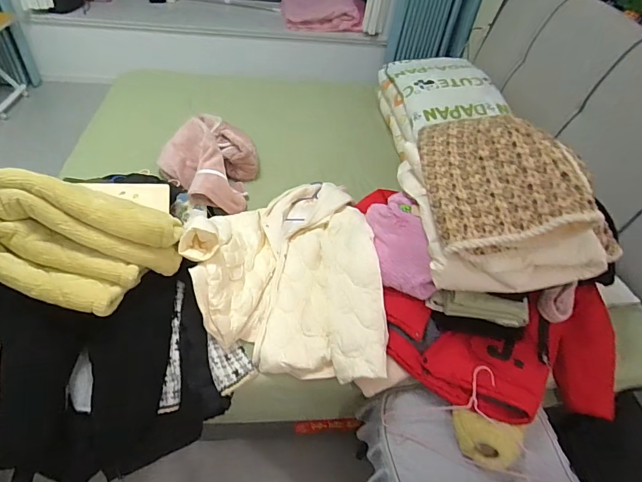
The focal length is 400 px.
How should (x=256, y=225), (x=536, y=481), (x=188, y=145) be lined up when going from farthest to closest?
(x=188, y=145) > (x=256, y=225) > (x=536, y=481)

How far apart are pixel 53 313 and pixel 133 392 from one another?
24.4cm

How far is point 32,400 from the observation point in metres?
0.801

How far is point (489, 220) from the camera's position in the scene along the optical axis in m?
0.876

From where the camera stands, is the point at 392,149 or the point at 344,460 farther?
the point at 392,149

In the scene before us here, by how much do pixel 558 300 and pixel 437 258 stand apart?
37.2cm

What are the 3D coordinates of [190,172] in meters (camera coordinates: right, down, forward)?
(-0.461, -0.242, 1.381)

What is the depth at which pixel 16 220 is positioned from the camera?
0.814m

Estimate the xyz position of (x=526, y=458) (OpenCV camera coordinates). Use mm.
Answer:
(454, 480, 910)

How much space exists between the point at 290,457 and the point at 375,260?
78.4 cm

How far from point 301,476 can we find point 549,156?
1.195m

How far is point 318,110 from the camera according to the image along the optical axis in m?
2.014

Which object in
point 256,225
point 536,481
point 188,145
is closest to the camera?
point 536,481

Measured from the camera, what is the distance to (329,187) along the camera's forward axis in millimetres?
1356

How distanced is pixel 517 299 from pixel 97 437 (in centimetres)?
100.9

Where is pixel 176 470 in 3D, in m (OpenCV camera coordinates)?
(-0.452, 0.715, 1.222)

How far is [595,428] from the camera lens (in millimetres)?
1126

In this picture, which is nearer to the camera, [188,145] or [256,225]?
[256,225]

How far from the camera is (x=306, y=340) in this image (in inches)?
40.27

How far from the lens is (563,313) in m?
1.039

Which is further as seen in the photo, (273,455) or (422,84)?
(422,84)

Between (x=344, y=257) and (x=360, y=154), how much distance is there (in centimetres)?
80.8

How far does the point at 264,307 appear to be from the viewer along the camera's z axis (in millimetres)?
1098
